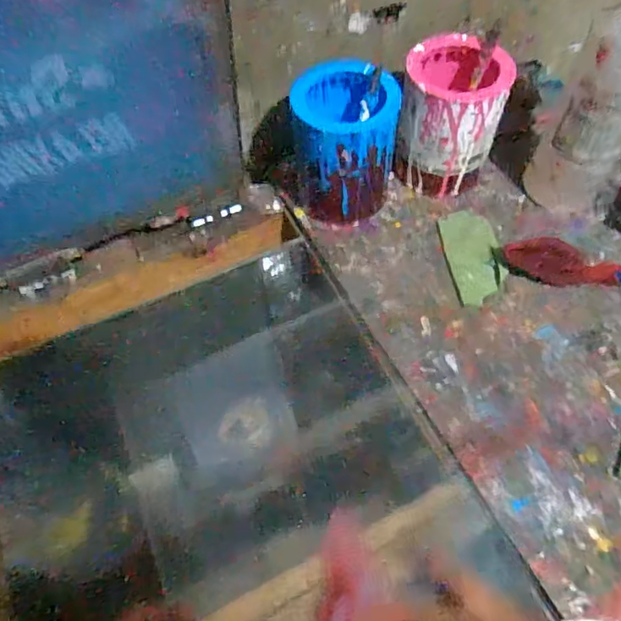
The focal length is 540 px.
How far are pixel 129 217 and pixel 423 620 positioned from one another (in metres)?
0.462

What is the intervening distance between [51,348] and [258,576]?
0.936 ft

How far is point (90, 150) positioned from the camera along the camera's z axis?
460 millimetres

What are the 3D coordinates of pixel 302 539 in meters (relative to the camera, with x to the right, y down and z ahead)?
(-0.007, 0.189, 0.447)

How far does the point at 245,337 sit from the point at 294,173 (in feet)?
0.670

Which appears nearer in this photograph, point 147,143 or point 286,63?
point 147,143

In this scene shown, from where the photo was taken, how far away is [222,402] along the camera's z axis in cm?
51.0

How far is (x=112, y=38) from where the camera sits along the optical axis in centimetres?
38.3

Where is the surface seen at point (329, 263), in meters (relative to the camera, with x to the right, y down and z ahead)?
(0.021, -0.052, 0.599)

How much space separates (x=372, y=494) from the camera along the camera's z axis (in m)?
0.467

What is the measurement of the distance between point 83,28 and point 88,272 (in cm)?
29.5

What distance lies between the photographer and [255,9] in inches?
21.23

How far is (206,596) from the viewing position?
0.416m

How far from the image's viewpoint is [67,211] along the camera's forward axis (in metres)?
0.518

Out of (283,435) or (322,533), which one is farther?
(283,435)

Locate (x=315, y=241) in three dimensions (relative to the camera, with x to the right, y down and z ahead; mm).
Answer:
(5, -78, 610)

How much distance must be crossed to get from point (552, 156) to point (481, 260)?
0.136 m

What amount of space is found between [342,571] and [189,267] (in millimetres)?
389

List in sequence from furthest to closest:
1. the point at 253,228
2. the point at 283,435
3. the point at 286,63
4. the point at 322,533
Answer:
the point at 253,228 > the point at 286,63 > the point at 283,435 > the point at 322,533

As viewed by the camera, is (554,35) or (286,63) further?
(554,35)

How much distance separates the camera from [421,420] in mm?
505

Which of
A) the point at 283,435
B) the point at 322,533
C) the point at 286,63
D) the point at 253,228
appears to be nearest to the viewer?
the point at 322,533

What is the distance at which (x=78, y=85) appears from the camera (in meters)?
0.400
